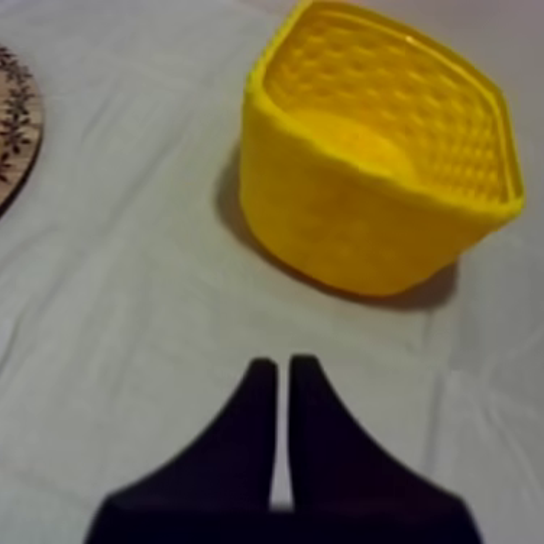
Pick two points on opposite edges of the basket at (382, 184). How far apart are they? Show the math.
Real size ≈ 15.8 cm
Edge pixels: (248, 88), (495, 229)
Size in the image = √((495 - 248)² + (229 - 88)²) = 284 px
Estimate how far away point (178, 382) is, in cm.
28.9
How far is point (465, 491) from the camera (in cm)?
30.8
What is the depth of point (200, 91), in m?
0.450
